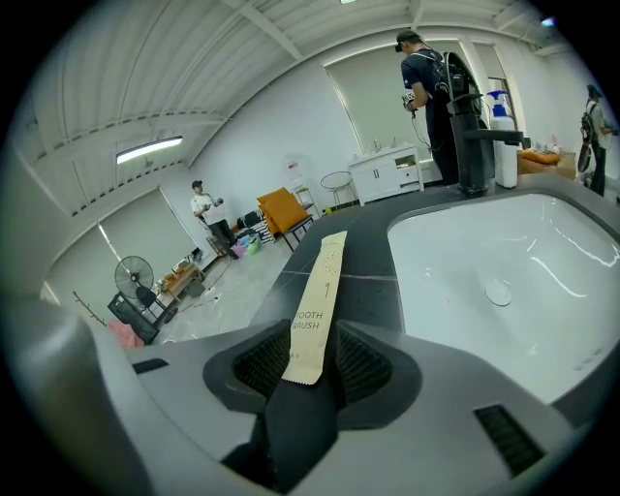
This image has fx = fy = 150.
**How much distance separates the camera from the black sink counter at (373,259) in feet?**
0.7

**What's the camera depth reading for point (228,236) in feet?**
9.8

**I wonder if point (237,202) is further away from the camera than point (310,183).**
Yep

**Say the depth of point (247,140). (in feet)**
8.3

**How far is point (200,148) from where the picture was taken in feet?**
8.9

